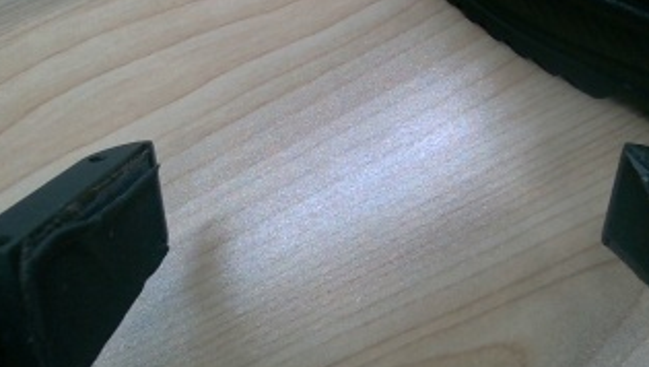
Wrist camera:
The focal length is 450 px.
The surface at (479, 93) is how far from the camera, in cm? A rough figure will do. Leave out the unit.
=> 12
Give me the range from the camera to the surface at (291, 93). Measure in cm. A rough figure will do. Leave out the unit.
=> 13
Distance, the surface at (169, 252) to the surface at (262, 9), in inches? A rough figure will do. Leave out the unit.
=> 3
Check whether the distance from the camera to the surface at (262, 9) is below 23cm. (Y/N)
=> Y
